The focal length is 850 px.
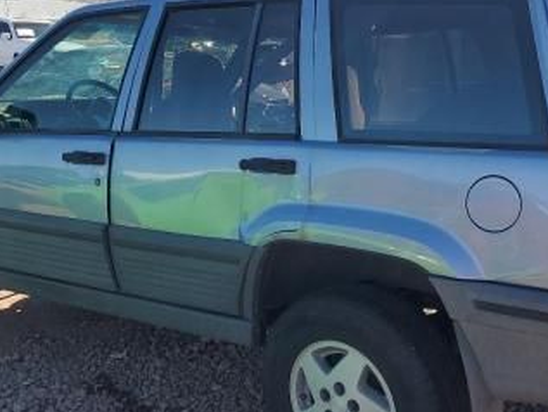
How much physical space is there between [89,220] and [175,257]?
20.8 inches

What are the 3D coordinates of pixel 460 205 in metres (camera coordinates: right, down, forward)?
(0.59, 0.00, 2.67)

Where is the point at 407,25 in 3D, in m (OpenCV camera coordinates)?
(0.47, -0.63, 2.97)

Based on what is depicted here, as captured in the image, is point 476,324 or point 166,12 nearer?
point 476,324

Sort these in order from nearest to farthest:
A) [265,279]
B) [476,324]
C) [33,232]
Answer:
[476,324]
[265,279]
[33,232]

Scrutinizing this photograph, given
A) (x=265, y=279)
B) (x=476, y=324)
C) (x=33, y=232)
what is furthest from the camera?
(x=33, y=232)

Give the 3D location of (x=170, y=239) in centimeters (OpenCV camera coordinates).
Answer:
(-42, 14, 348)

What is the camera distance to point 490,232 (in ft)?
8.63

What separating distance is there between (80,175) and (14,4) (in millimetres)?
75585

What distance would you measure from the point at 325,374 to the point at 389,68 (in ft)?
3.73

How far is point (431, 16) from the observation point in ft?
9.55

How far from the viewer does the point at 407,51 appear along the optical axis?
299 centimetres

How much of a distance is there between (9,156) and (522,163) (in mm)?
2492

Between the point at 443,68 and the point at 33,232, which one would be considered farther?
the point at 33,232

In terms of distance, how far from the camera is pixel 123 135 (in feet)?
12.0

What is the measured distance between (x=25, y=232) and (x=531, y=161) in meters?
2.45

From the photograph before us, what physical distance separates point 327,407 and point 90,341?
6.48ft

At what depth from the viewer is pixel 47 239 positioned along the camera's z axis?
3.95m

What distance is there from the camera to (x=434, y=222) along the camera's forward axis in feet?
8.96

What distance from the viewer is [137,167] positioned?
3.56 m

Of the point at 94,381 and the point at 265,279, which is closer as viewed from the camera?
the point at 265,279

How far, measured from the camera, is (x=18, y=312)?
525 cm

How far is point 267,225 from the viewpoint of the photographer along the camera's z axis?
314 cm
